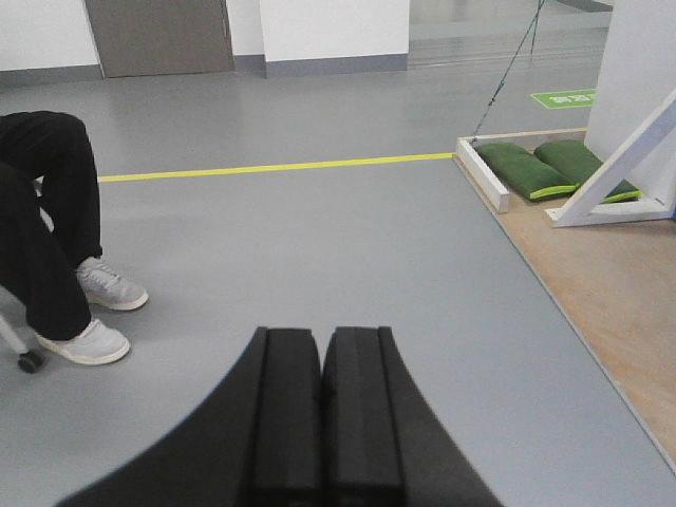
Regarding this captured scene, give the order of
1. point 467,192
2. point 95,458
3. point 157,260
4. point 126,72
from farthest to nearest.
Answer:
point 126,72 → point 467,192 → point 157,260 → point 95,458

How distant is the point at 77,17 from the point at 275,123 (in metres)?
1.734

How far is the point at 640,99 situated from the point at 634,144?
0.346 m

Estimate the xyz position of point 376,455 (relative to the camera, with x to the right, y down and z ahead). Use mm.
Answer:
(9, 41, 96)

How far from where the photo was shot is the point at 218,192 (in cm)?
212.6

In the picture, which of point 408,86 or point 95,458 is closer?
point 95,458

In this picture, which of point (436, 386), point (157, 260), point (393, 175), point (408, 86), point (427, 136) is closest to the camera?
point (436, 386)

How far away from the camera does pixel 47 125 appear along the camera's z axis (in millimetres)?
1256

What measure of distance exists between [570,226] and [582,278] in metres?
0.288

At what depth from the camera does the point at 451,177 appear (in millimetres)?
2134

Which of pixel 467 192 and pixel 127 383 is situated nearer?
pixel 127 383

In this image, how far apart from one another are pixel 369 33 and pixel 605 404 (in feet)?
9.214

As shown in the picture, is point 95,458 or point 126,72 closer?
point 95,458

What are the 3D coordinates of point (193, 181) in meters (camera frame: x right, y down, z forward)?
(-0.562, -0.209, 2.236)

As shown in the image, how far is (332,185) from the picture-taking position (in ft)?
7.022

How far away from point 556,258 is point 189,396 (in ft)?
3.729

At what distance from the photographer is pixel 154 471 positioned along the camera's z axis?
0.087 m

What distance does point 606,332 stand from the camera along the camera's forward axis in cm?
133.5

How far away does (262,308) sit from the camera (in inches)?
59.01

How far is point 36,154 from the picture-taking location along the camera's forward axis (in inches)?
48.99

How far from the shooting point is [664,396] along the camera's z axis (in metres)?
1.155

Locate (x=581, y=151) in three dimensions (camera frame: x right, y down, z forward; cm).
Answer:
(100.2, -30.7, 205.9)

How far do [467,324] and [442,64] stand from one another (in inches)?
101.72
